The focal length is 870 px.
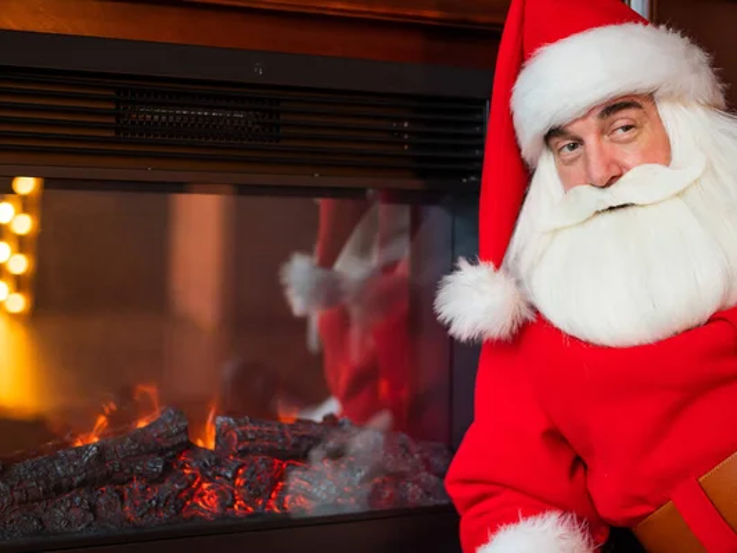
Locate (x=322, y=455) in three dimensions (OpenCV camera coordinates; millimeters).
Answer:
(-86, 330, 1613)

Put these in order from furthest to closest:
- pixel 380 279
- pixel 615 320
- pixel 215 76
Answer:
1. pixel 380 279
2. pixel 215 76
3. pixel 615 320

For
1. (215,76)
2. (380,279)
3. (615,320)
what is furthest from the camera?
(380,279)

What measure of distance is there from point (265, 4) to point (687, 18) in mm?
790

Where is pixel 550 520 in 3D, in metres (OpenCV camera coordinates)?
(0.24, 0.33, 1.17)

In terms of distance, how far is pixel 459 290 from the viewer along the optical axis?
124cm

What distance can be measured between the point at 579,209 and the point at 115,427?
87cm

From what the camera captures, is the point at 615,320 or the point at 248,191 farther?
the point at 248,191

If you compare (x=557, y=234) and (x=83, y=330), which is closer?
(x=557, y=234)

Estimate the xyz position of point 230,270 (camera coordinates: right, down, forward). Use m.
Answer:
(-0.25, -0.01, 1.58)

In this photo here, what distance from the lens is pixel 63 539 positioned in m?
1.39

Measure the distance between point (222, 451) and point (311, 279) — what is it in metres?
0.35

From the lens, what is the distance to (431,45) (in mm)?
1564

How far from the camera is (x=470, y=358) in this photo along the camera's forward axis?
1.65 meters

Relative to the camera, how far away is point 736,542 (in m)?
1.10

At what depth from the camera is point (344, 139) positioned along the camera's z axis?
4.95 ft

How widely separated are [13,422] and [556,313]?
0.92 meters

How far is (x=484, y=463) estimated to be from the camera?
4.03 ft

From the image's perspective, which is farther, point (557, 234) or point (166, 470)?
point (166, 470)

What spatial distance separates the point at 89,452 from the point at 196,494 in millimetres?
194

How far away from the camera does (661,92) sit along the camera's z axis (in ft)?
3.95

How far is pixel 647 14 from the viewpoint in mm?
1549

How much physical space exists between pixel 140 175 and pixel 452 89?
553 millimetres
